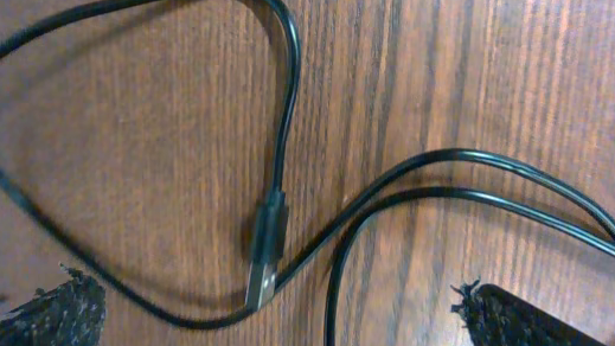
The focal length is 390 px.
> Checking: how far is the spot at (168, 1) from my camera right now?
4.4 in
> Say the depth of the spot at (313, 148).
4.6 in
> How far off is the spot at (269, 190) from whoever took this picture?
4.6 in
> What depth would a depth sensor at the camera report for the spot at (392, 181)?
4.5 in
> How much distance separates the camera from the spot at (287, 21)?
4.3 in
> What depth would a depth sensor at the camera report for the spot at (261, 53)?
4.4 in
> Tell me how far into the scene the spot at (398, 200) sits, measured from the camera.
4.5 in
